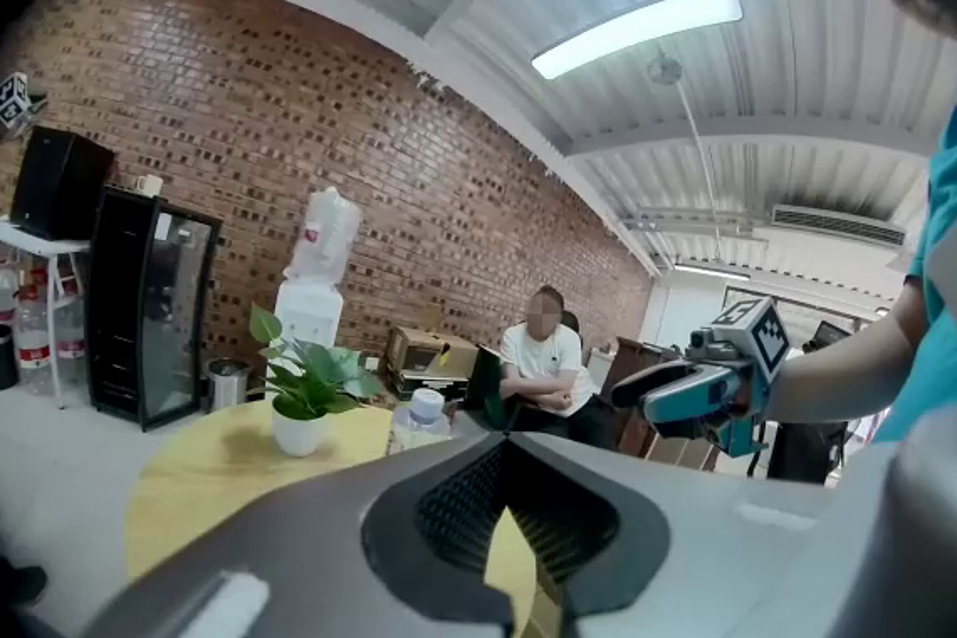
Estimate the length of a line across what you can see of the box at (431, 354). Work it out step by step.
Physical size: about 30.9 cm
Endpoints: (429, 375), (433, 335)
Size in pixels = sqrt((433 - 429)^2 + (375 - 335)^2) = 40 px
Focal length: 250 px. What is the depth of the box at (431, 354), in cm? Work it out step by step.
Distance = focal length * physical size / size in pixels = 250 * 30.9 / 40 = 193.1 cm
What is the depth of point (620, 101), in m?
1.921
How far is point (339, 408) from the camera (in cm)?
39.4
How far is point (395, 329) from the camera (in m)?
1.963
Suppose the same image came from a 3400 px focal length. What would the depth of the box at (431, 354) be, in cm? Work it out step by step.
Distance = focal length * physical size / size in pixels = 3400 * 30.9 / 40 = 2626.5 cm
